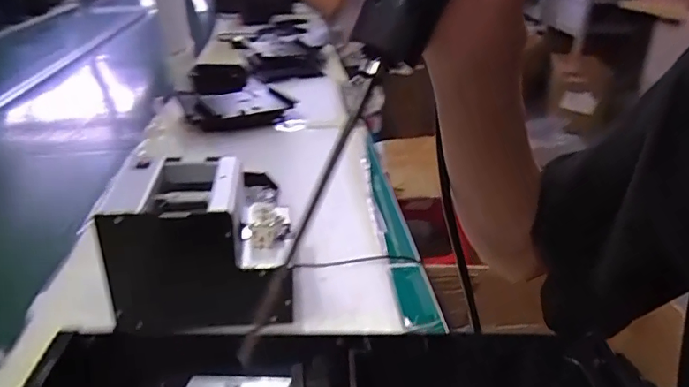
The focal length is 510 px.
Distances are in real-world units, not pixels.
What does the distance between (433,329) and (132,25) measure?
6.988 ft

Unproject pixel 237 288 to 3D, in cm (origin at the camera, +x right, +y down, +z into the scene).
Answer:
(-10.9, 9.6, 51.7)

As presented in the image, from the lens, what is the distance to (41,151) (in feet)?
3.274

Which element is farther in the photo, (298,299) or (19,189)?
(19,189)

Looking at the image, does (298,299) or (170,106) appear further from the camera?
(170,106)

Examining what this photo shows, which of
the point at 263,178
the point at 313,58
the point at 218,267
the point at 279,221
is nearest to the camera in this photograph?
the point at 218,267

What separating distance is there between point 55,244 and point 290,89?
2.098ft

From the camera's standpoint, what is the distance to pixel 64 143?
3.302 ft

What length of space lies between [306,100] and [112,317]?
3.011 ft

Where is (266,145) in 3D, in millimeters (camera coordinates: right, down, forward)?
(-163, -101, 1064)

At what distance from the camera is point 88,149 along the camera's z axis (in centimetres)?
101.3

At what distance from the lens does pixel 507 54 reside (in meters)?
0.262

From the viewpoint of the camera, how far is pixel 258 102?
109.8cm

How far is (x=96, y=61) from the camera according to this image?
1.790 metres

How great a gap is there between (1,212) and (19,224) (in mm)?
43

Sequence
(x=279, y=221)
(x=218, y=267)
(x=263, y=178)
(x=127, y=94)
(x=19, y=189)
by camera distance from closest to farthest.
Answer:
(x=218, y=267) → (x=279, y=221) → (x=263, y=178) → (x=19, y=189) → (x=127, y=94)

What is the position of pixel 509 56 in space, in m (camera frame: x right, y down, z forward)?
(0.085, -0.071, 0.263)

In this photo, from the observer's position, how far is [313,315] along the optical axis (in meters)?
0.547

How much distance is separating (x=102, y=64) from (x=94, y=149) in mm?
896

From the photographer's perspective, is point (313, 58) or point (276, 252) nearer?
point (276, 252)

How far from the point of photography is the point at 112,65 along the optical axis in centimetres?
179.8

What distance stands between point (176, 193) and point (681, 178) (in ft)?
1.415

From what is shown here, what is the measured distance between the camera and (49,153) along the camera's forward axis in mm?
1001
